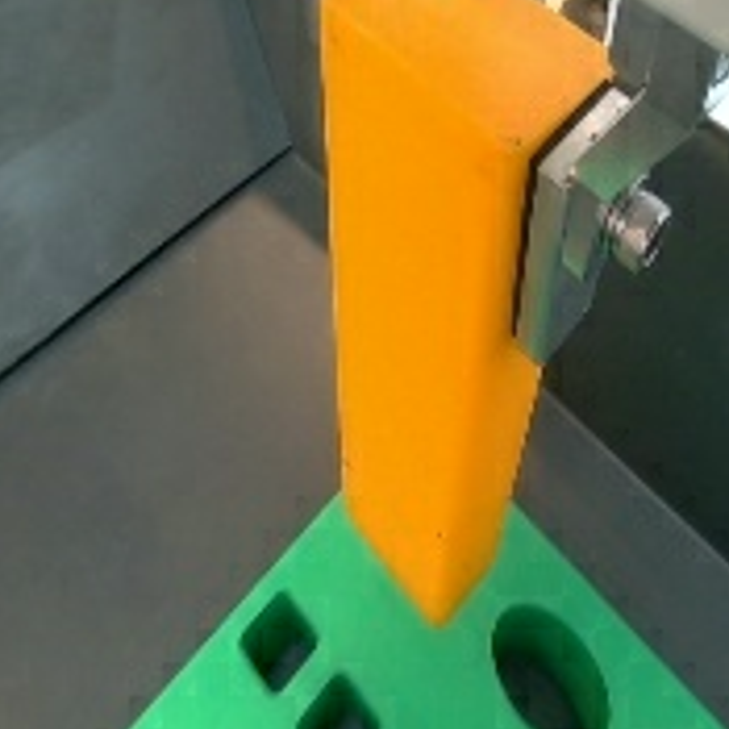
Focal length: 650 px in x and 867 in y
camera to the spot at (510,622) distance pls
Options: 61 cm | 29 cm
29 cm
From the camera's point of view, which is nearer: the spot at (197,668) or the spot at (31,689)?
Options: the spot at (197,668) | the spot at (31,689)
the spot at (197,668)
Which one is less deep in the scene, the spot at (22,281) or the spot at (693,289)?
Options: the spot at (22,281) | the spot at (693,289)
the spot at (693,289)
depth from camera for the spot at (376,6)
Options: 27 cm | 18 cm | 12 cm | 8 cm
12 cm
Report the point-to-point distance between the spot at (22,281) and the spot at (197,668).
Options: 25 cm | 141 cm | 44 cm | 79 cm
25 cm
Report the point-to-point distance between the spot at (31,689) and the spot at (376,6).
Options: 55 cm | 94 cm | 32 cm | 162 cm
32 cm
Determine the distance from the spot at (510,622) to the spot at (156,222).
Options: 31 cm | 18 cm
31 cm
